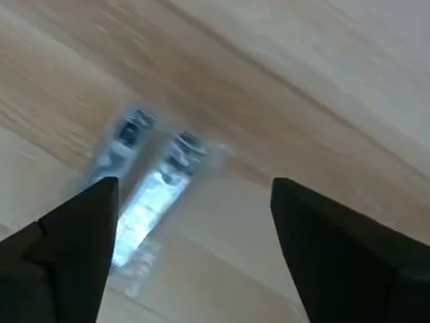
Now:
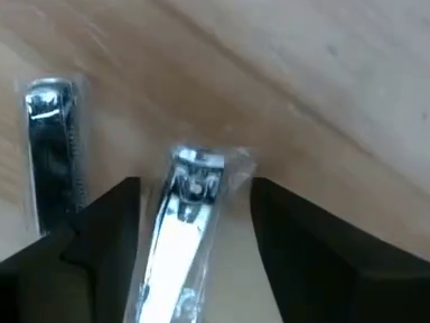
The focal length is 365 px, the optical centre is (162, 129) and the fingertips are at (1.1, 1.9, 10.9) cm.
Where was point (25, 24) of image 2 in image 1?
[91, 36]
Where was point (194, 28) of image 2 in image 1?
[213, 35]
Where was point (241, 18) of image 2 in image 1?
[247, 27]
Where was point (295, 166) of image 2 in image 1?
[292, 137]
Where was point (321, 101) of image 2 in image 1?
[314, 87]
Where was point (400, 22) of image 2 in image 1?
[367, 26]
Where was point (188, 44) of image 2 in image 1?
[209, 47]
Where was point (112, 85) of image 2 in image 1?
[154, 79]
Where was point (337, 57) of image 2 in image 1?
[322, 54]
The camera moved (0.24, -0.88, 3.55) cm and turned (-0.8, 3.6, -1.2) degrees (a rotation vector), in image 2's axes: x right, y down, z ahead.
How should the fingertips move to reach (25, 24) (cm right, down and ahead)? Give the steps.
Same point in image 1: (91, 36)
Lens distortion: small
With the camera's turn undone = (91, 36) rotated by (0.8, -3.6, 1.2) degrees = (69, 27)
Shift in x = 69 - 25 = 44 px
Pixels from centre = 69 - 162 = -93 px
Depth = (focal length * move right - pixels from centre * move ahead) / shift = (365 * 0.24 - (-93) * 3.55) / 44 = (87.6 - (-330.15)) / 44 = 417.75 / 44 = 9.5 cm
Right of the camera = (x - centre x) * depth / focal length = (25 - 162) * 9.5 / 365 = -3.6 cm
Down from the camera = (y - centre y) * depth / focal length = (24 - 129) * 9.5 / 365 = -2.7 cm
Offset = (right, down, depth) - fingertips = (-3.6, -2.7, 9.5) - (1.1, 1.9, 10.9) = (-4.7, -4.6, -1.4) cm
Would the fingertips close on that exact spot? no
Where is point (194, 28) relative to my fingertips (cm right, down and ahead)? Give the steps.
Same point in image 1: (213, 35)
Lens distortion: small
With the camera's turn undone = (213, 35) rotated by (0.8, -3.6, 1.2) degrees = (192, 31)
Shift in y = 31 - 28 = 3 px, too small to triangulate
Depth ~ 9.6 cm
Right of the camera = (x - centre x) * depth / focal length = (194 - 162) * 9.6 / 365 = 0.8 cm
Down from the camera = (y - centre y) * depth / focal length = (28 - 129) * 9.6 / 365 = -2.7 cm
Offset = (right, down, depth) - fingertips = (0.8, -2.7, 9.6) - (1.1, 1.9, 10.9) = (-0.3, -4.6, -1.3) cm
Would the fingertips close on that exact spot? no
